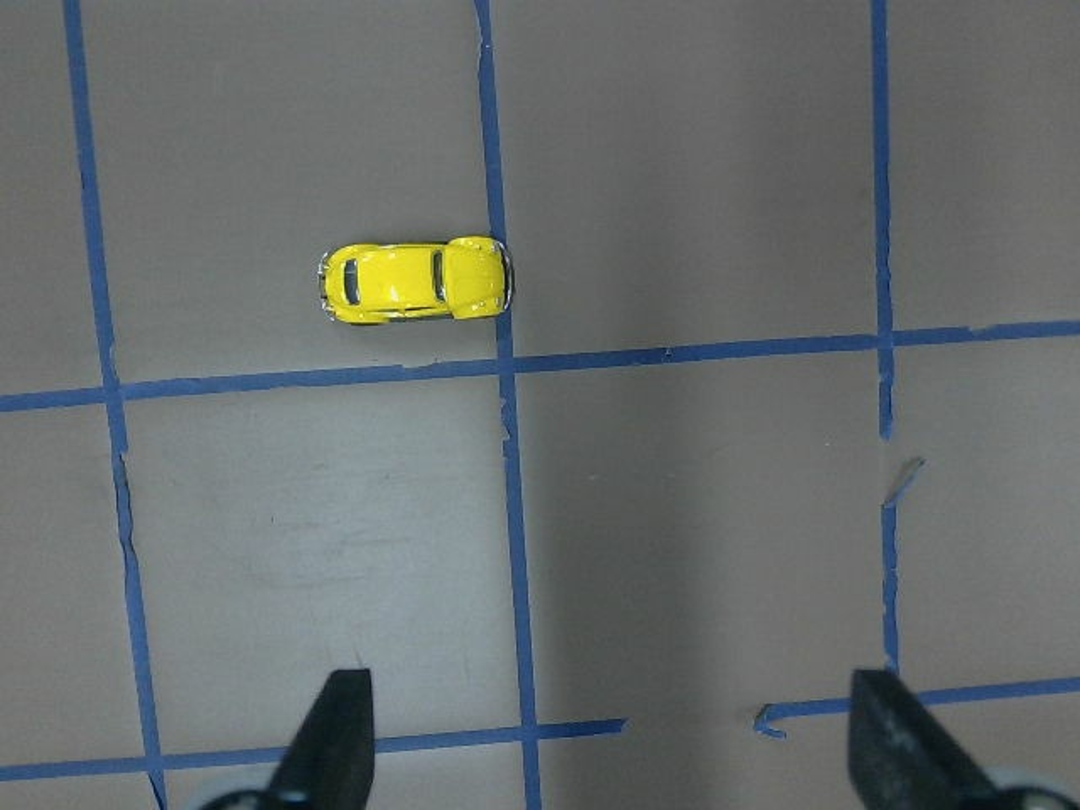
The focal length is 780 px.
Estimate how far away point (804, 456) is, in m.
0.499
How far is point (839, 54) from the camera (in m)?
0.477
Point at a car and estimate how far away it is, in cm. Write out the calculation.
Location: (417, 280)
Endpoints: (321, 288), (511, 274)
Size in pixels = √((511 - 321)² + (288 - 274)²) = 191 px
Real size ≈ 11.1 cm
Distance = focal length × real size / size in pixels = 780 × 11.1 / 191 = 45.3 cm
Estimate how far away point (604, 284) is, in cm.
48.4
